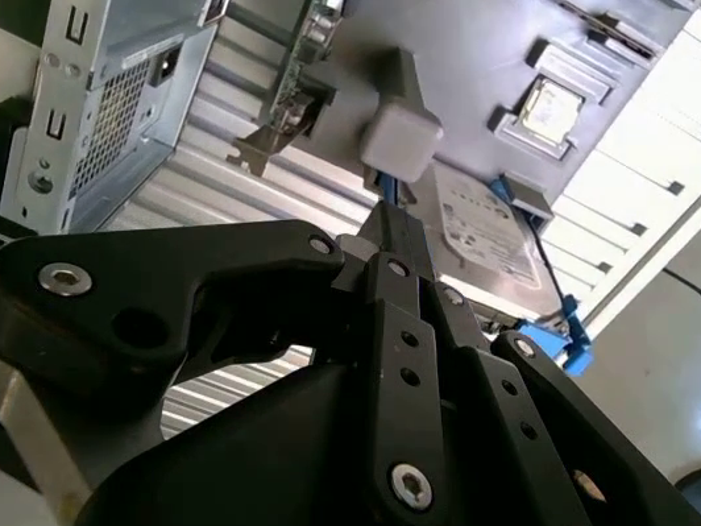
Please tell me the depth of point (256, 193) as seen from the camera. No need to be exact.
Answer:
15 in
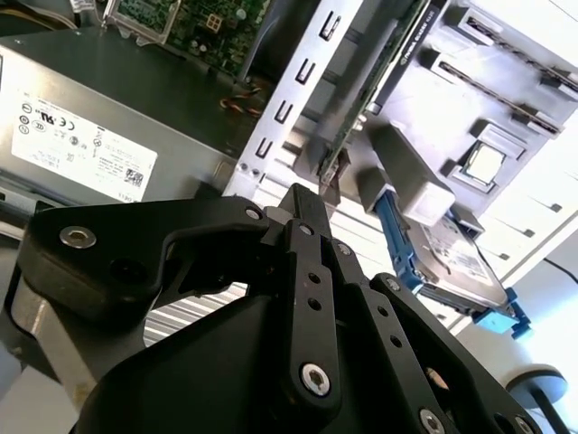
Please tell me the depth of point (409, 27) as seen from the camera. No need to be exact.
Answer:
9 in
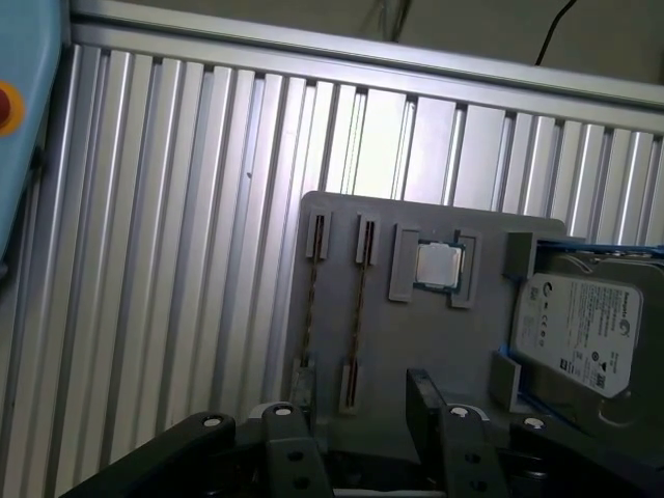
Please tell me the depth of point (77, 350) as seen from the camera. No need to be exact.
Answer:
13 in
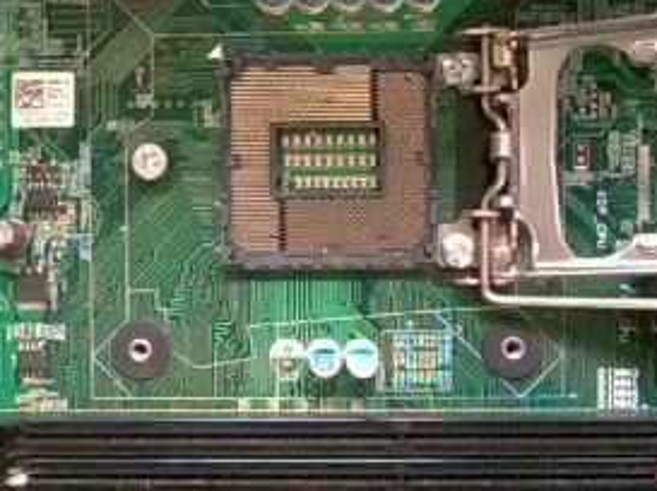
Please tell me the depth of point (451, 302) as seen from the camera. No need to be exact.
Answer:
8 in
